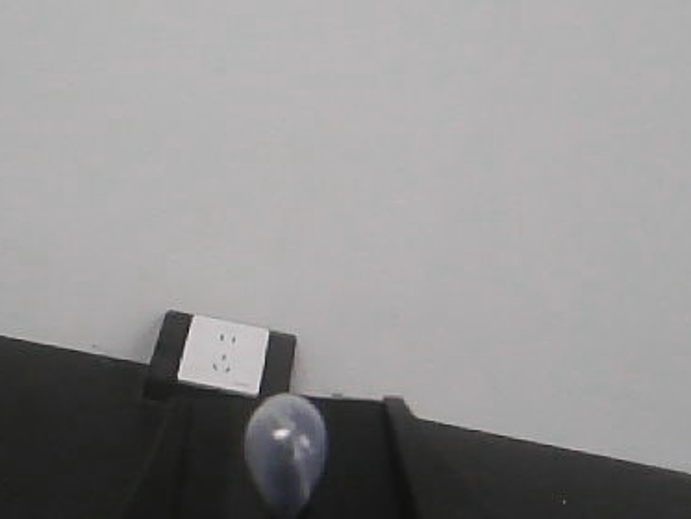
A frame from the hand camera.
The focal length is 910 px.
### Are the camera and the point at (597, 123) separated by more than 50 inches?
no

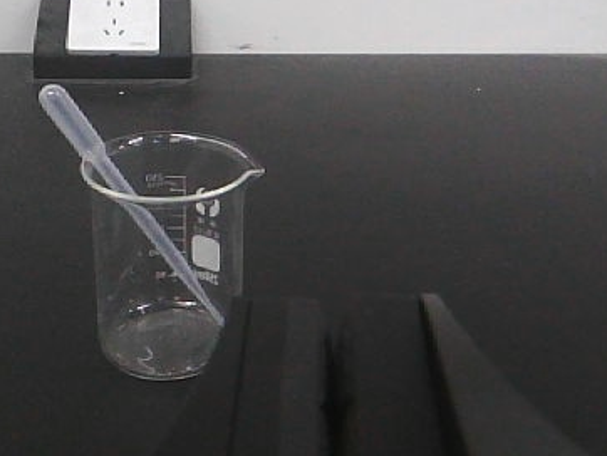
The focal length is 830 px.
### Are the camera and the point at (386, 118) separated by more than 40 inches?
no

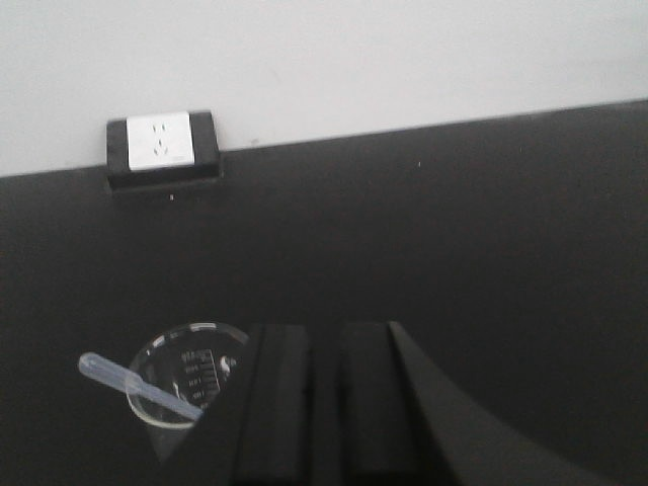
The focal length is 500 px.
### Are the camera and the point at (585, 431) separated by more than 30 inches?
no

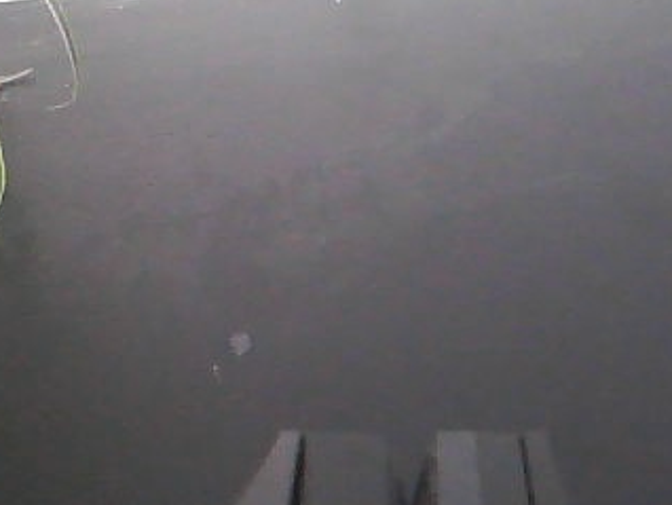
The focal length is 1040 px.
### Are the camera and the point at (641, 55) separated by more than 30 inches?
no

